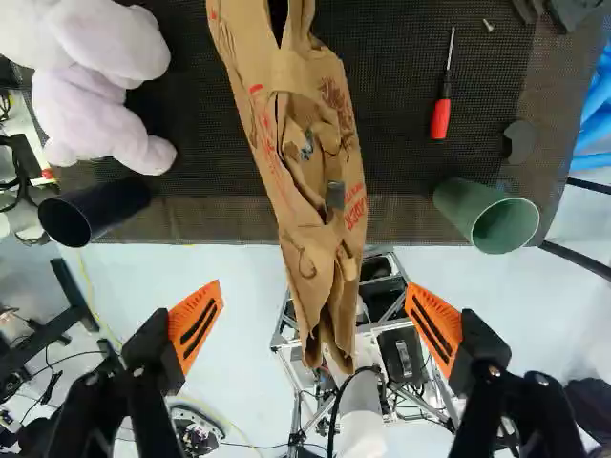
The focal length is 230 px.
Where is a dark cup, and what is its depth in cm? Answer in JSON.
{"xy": [94, 211], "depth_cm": 36.2}
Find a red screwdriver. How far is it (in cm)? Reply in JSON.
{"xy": [440, 116], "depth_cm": 38.4}
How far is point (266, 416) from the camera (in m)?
1.871
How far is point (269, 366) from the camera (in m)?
1.648
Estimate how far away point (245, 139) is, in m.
0.438
